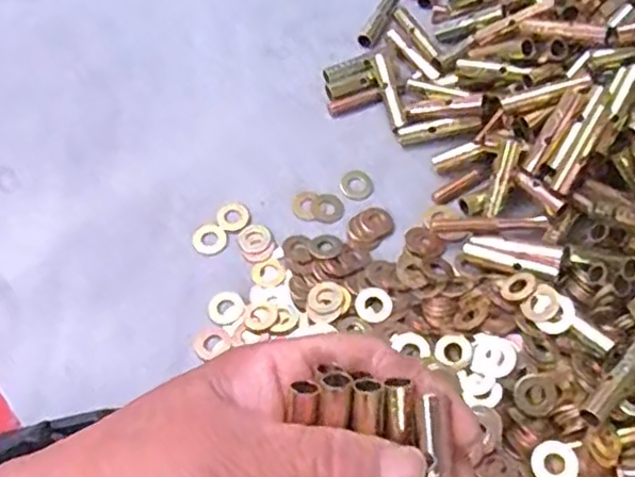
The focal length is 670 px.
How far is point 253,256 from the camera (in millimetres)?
324

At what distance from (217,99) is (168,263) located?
3.99 inches

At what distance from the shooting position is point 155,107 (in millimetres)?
360

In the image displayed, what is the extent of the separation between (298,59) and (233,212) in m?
0.11

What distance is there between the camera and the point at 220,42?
15.13 inches

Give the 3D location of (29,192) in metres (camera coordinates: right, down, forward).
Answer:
(-0.145, -0.023, 0.338)

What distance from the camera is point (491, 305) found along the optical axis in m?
0.29

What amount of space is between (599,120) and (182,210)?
204mm

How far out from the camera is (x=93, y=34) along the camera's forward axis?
1.253ft

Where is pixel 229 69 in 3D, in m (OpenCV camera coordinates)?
(-0.049, -0.095, 0.377)

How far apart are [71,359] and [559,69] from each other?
272mm

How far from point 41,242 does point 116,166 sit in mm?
53

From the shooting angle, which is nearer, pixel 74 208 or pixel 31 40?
pixel 74 208

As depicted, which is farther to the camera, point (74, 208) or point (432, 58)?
point (432, 58)

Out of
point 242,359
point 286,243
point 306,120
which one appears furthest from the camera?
point 306,120

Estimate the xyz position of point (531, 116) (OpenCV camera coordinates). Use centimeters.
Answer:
(10.6, -6.0, 33.2)

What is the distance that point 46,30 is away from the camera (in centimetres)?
38.2

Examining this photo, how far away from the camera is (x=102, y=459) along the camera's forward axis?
0.20m

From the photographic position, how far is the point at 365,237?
1.087ft

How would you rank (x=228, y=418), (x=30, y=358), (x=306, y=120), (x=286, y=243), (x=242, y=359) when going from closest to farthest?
(x=228, y=418)
(x=242, y=359)
(x=30, y=358)
(x=286, y=243)
(x=306, y=120)

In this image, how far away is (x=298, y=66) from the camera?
1.265 ft

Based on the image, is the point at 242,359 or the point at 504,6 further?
the point at 504,6

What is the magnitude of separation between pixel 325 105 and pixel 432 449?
223mm
